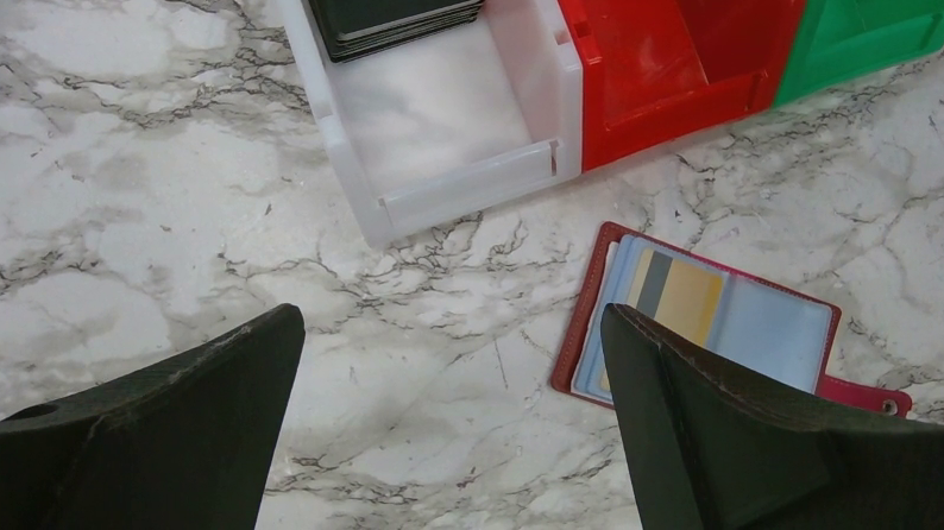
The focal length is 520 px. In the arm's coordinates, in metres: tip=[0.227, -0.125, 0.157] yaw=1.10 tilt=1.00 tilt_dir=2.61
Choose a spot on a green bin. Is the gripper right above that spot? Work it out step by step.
Green bin: pixel (885, 4)
Where the gripper would land: (437, 315)
Error right in the picture: about 0.279 m
Error up in the picture: about 0.195 m
Picture right, in the arm's axes = (cos(yaw), sin(yaw)) = (cos(1.10), sin(1.10)) = (0.454, 0.891)
Picture up, in the arm's axes = (-sin(yaw), cos(yaw)) = (-0.891, 0.454)
Move = error right * picture right + error up * picture up = 0.279 * (0.454, 0.891) + 0.195 * (-0.891, 0.454) = (-0.047, 0.337) m
Target = tip + move = (0.227, -0.125) + (-0.047, 0.337) = (0.180, 0.212) m
Length of the move = sqrt((-0.047)^2 + 0.337^2) = 0.340 m
Lined up (within 0.02 m)? 0.340 >= 0.02, so no
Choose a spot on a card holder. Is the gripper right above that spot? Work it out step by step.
Card holder: pixel (762, 309)
Where the gripper would land: (437, 315)
Error right in the picture: about 0.194 m
Error up in the picture: about 0.003 m
Picture right, in the arm's axes = (cos(yaw), sin(yaw)) = (cos(1.10), sin(1.10)) = (0.454, 0.891)
Picture up, in the arm's axes = (-sin(yaw), cos(yaw)) = (-0.891, 0.454)
Move = error right * picture right + error up * picture up = 0.194 * (0.454, 0.891) + 0.003 * (-0.891, 0.454) = (0.085, 0.174) m
Target = tip + move = (0.227, -0.125) + (0.085, 0.174) = (0.312, 0.049) m
Length of the move = sqrt(0.085^2 + 0.174^2) = 0.194 m
Lined up (within 0.02 m)? 0.194 >= 0.02, so no
